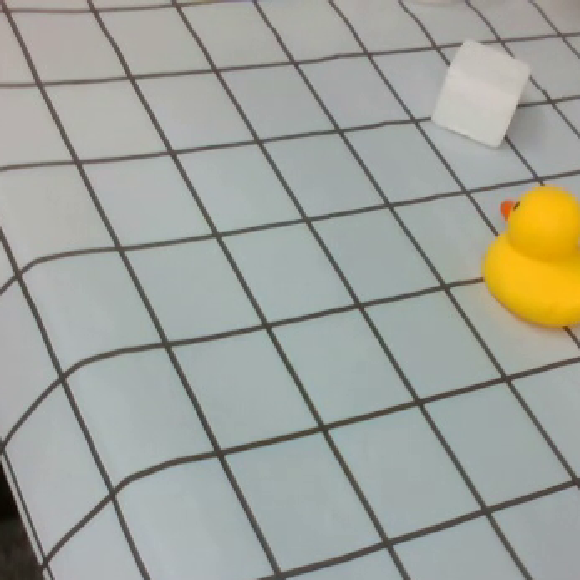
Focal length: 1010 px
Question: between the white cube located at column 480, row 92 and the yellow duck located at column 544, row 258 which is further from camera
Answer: The white cube lies farther out.

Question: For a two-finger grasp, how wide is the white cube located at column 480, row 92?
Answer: That'd be about 3.6 centimetres.

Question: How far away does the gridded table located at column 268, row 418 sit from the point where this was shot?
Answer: Estimated at 34.8 centimetres.

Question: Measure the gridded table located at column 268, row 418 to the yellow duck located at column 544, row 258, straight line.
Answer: That's roughly 13.0 centimetres.

